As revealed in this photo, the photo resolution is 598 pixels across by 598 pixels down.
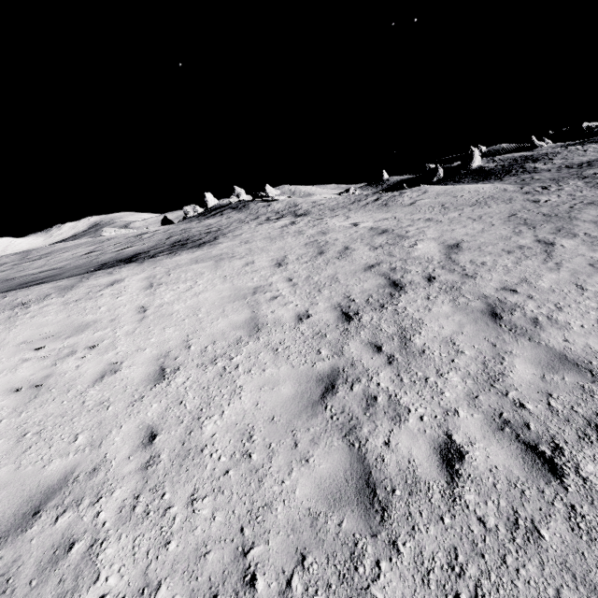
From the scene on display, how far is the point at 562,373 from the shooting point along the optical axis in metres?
4.77

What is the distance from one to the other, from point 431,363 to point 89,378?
20.6 feet

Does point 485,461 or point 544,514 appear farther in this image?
point 485,461

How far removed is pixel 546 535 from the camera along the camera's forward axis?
9.68 ft

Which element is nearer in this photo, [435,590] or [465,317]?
[435,590]

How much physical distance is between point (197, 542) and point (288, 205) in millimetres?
31798

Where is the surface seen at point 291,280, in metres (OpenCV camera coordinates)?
(-0.24, -0.56, 9.20)

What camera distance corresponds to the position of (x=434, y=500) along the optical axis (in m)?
3.34

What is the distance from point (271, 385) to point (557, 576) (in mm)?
3860

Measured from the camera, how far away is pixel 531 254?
9.30 m

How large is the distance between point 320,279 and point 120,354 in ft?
18.3

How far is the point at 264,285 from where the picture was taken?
8859 mm

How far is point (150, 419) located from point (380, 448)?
3.46 metres

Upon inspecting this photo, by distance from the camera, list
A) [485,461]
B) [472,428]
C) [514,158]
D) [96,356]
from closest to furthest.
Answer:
[485,461], [472,428], [96,356], [514,158]

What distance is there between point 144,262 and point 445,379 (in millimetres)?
10599

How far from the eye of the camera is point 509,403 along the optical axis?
4.39m

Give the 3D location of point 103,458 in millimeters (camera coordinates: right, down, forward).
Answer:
(-2693, 2192, 4113)

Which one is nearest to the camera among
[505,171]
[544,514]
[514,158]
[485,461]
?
[544,514]

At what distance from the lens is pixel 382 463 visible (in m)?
3.76

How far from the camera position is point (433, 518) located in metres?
3.18

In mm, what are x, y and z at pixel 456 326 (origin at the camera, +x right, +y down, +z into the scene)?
(3293, 577, 6254)

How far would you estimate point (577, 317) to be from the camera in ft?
19.8

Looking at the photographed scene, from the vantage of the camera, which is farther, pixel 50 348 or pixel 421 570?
pixel 50 348
